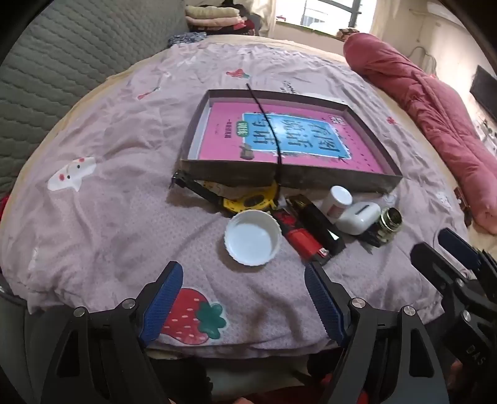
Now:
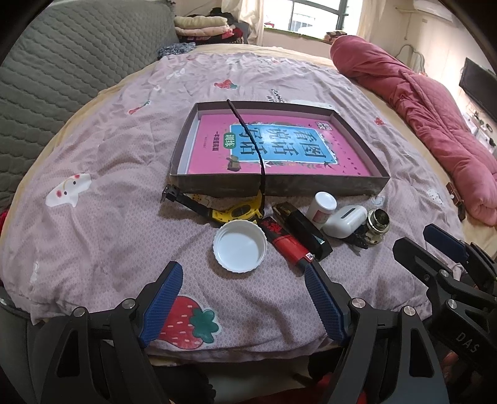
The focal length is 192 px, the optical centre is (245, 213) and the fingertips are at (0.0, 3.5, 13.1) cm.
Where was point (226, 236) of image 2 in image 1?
[239, 226]
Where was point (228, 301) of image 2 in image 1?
[237, 295]
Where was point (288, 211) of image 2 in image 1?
[302, 204]
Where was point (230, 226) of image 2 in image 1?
[243, 216]
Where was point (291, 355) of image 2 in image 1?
[298, 352]
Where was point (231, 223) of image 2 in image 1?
[244, 213]
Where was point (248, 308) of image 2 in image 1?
[258, 303]
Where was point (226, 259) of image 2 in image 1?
[237, 251]
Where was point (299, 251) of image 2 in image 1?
[313, 245]
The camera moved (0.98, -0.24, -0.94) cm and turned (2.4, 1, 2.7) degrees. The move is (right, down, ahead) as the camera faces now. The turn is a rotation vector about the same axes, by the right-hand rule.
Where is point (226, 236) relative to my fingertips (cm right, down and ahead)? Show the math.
In image 1: (239, 226)
Lens distortion: small
Without the rotation = (239, 226) rotated by (-2.4, -1, -2.7) degrees = (236, 234)
Shift in x = 236 - 226 = 10 px
Pixels from centre = 236 - 245 = -9 px
Depth = (focal length * move right - pixels from centre * move ahead) / shift = (192 * 0.98 - (-9) * (-0.94)) / 10 = (188.16 - 8.46) / 10 = 179.7 / 10 = 18.0 cm
Right of the camera = (x - centre x) * depth / focal length = (226 - 245) * 18.0 / 192 = -1.8 cm
Down from the camera = (y - centre y) * depth / focal length = (236 - 213) * 18.0 / 192 = 2.2 cm
From the fingertips = (right, down, depth) - fingertips = (-1.8, 2.2, 18.0) - (0.0, 3.5, 13.1) = (-1.8, -1.3, 4.9) cm
Between the fingers? no
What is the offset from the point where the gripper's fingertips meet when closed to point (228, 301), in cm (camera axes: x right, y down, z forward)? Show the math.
In image 1: (237, 295)
Lens distortion: too large to triangulate
Estimated depth: about 16.3 cm
Right of the camera: about -1.6 cm
Down from the camera: about 8.1 cm
From the fingertips = (right, down, depth) - fingertips = (-1.6, 8.1, 16.3) - (0.0, 3.5, 13.1) = (-1.6, 4.6, 3.2) cm
Between the fingers? no
